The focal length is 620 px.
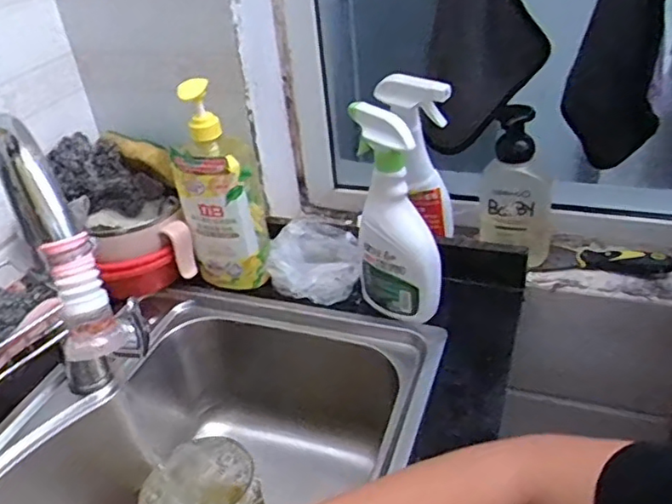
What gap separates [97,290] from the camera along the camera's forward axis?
1.396 ft

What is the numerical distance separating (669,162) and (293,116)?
0.64 m

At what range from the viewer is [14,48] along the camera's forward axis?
746mm

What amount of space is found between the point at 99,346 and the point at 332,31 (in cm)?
129.1

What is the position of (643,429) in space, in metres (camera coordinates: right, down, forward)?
(0.424, 0.245, 0.851)

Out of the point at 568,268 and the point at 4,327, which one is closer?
the point at 4,327

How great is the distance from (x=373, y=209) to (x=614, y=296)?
324 mm

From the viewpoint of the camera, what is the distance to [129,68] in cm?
82.2

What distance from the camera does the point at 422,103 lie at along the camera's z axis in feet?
2.18

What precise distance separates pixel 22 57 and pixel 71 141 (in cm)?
11.3

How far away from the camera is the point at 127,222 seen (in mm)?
811

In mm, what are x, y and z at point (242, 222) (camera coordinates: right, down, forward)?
(-115, -36, 757)

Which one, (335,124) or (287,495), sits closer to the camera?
(287,495)

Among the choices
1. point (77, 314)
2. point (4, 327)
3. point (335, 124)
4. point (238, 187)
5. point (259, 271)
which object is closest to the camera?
point (77, 314)

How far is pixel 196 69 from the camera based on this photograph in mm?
789

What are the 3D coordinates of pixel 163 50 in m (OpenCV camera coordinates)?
(-0.221, -0.258, 0.792)

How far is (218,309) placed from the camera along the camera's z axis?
79.5cm

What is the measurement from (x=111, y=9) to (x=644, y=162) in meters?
0.85

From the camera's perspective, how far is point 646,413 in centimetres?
83.7

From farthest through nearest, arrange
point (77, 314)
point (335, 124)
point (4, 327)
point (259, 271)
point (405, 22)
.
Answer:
point (405, 22) → point (335, 124) → point (259, 271) → point (4, 327) → point (77, 314)

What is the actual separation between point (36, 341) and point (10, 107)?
0.32m

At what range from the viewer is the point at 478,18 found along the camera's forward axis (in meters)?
0.71

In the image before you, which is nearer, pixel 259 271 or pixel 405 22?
pixel 259 271
